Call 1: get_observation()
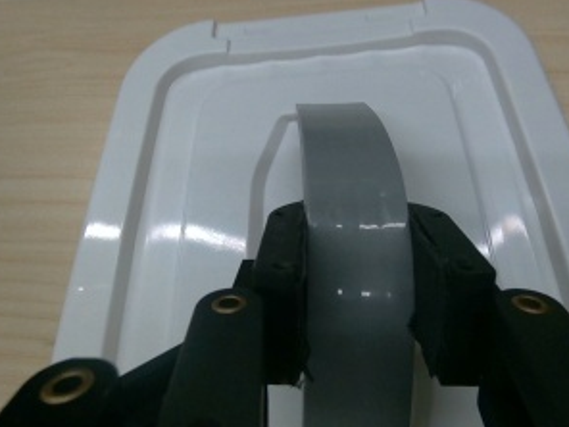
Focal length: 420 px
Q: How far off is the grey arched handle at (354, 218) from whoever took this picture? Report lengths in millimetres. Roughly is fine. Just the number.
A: 95
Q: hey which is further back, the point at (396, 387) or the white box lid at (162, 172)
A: white box lid at (162, 172)
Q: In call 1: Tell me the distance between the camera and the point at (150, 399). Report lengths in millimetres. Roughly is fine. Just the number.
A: 65
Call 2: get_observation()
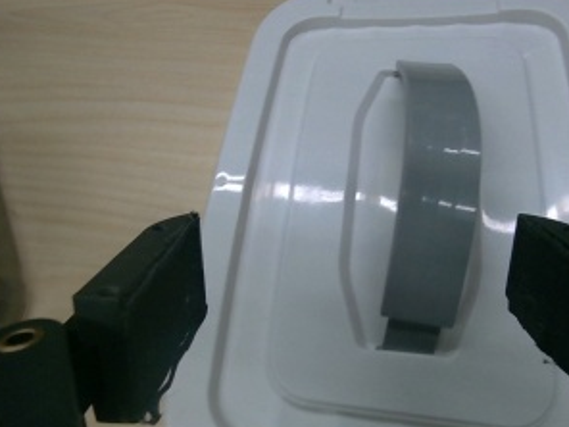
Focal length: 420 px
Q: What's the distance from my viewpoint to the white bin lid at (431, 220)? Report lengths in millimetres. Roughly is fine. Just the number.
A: 129
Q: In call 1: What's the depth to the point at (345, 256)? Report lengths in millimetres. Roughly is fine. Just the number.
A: 92
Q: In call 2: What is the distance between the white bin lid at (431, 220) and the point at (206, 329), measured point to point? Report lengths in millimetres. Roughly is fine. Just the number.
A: 101
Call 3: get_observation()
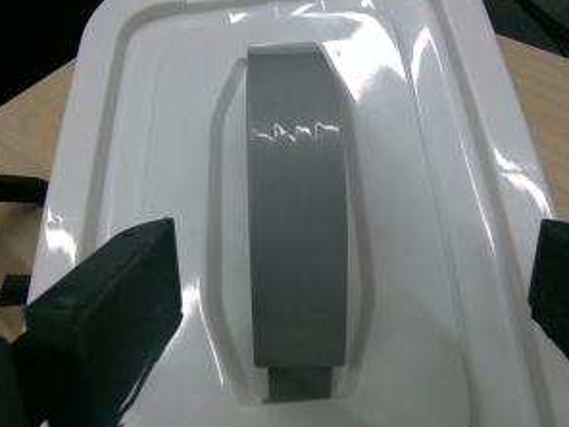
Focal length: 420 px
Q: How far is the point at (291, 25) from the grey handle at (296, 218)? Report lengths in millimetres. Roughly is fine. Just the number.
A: 130
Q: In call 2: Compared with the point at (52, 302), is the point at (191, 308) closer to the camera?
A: Yes
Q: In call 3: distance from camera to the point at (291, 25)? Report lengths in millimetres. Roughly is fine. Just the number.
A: 201
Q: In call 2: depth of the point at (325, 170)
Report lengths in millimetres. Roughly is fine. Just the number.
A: 190
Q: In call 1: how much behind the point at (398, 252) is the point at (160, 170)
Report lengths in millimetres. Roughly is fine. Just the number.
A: 88
